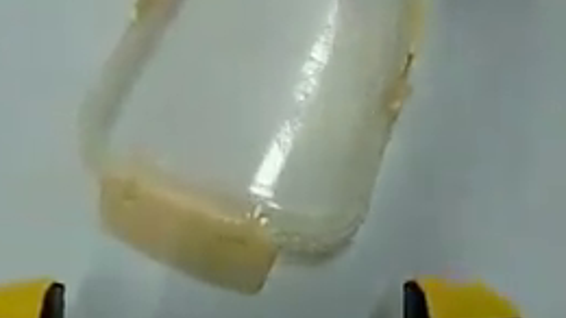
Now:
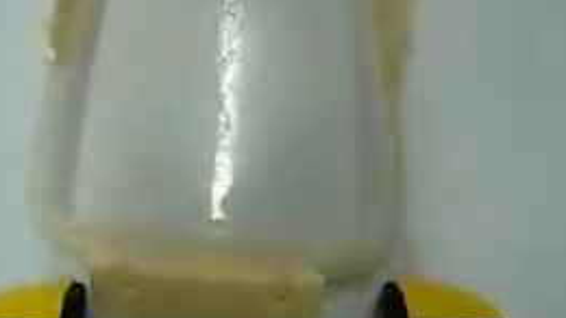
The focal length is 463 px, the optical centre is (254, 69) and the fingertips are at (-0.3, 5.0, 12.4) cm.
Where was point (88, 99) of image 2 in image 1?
[153, 53]
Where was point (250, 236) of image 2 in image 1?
[236, 191]
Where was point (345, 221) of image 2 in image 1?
[318, 204]
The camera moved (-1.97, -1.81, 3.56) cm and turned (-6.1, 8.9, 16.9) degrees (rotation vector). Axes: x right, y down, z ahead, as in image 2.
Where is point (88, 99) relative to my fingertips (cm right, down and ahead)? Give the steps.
Match in image 1: (153, 53)
Lens distortion: small
With the camera's turn undone = (153, 53) rotated by (6.1, -8.9, -16.9) degrees = (67, 45)
Disparity in y = 45 − 99 = -54 px
Pixels from centre = 45 − 69 = -24 px
Depth = (focal length × move down − pixels from centre × move ahead) ÷ disparity = (463 × (-1.81) − (-24) × 3.56) ÷ (-54) = (-838.03 − (-85.44)) ÷ (-54) = -752.59 ÷ (-54) = 13.9 cm
Right of the camera ≈ -5.2 cm
Down from the camera ≈ 0.9 cm
Offset = (right, down, depth) − fingertips = (-5.2, 0.9, 13.9) − (-0.3, 5.0, 12.4) = (-4.9, -4.1, 1.5) cm
Would the fingertips close on that exact spot? no
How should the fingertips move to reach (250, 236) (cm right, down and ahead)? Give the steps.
Match in image 1: (236, 191)
Lens distortion: small
With the camera's turn undone = (236, 191) rotated by (6.1, -8.9, -16.9) degrees = (194, 152)
Disparity in y = 152 − 236 = -84 px
Pixels from centre = 152 − 69 = 83 px
Depth = (focal length × move down − pixels from centre × move ahead) ÷ disparity = (463 × (-1.81) − 83 × 3.56) ÷ (-84) = (-838.03 − 295.48) ÷ (-84) = -1133.51 ÷ (-84) = 13.5 cm
Right of the camera ≈ -0.1 cm
Down from the camera ≈ 5.1 cm
Offset = (right, down, depth) − fingertips = (-0.1, 5.1, 13.5) − (-0.3, 5.0, 12.4) = (0.2, 0.1, 1.1) cm
Would the fingertips close on that exact spot? maybe
